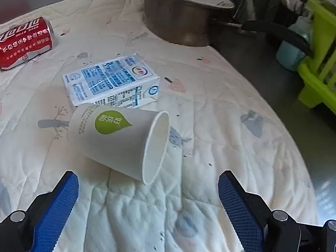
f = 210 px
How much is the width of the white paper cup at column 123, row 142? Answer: 2.2 inches
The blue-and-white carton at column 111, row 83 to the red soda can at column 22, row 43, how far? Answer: 7.5 inches
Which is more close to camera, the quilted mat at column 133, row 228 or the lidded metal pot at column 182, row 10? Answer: The quilted mat
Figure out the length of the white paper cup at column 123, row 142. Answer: 4.0 inches
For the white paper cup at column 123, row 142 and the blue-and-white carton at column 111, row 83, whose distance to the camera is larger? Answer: The blue-and-white carton
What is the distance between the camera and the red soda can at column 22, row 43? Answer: 11.5 inches
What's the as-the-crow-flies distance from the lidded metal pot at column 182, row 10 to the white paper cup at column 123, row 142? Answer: 10.6 inches
